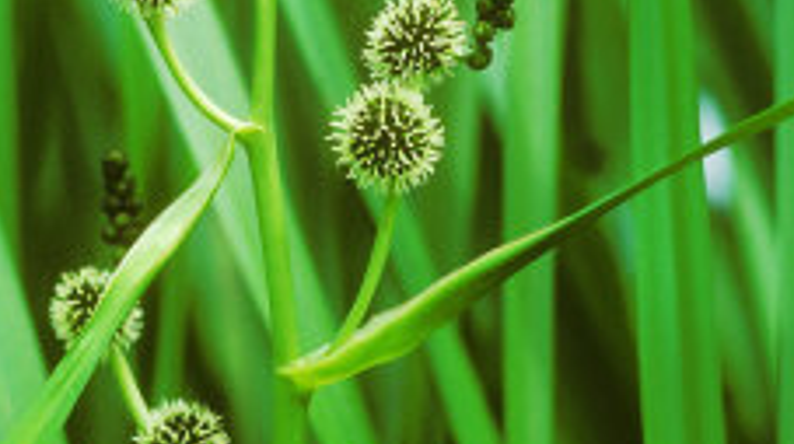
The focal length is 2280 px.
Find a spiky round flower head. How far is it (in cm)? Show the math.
Pixel: (386, 138)
Edge pixels: (355, 96), (421, 183)
Size in pixels = sqrt((421 - 355)^2 + (183 - 96)^2) = 109 px
Physical size ≈ 1.8 cm
Depth = focal length * physical size / size in pixels = 2280 * 1.8 / 109 = 37.7 cm
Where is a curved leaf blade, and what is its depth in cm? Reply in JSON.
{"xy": [89, 354], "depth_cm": 34.9}
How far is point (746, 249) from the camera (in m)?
0.428
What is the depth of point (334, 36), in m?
0.427
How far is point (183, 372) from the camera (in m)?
0.425
